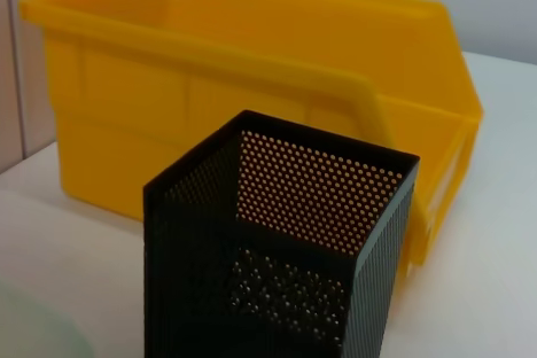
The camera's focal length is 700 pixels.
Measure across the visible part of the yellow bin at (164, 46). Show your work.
Physical size: about 23.6 cm
Edge pixels: (48, 67), (473, 144)
Size in pixels = sqrt((473 - 48)^2 + (144 - 67)^2) = 432 px
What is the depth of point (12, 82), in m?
0.418
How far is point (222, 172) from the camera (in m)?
0.263
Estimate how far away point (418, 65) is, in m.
0.404
